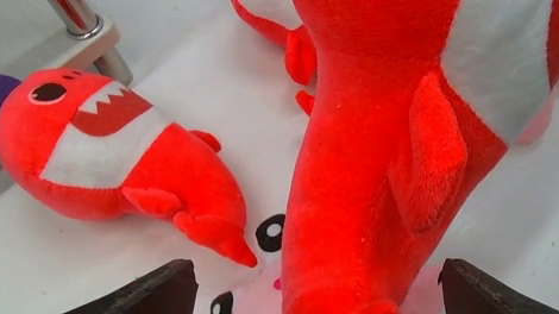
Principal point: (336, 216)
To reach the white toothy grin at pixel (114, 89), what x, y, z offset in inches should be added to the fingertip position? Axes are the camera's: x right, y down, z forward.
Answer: -6.1, -4.3, 7.4
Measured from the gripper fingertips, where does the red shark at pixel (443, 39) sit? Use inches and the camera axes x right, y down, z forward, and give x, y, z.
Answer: 1.4, -2.6, -0.8
